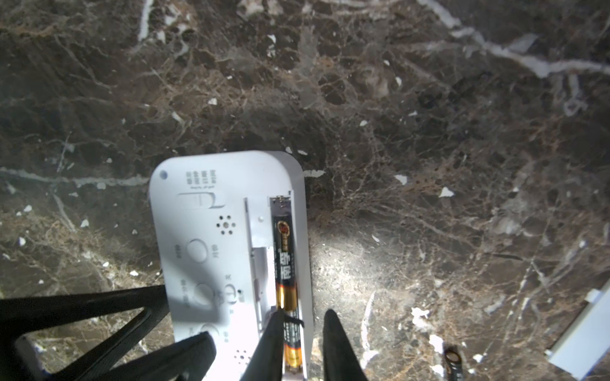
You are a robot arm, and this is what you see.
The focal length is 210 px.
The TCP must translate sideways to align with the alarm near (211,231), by 4.6 centimetres to the left.
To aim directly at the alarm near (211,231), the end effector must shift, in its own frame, up.
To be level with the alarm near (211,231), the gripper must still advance 2.6 centimetres.
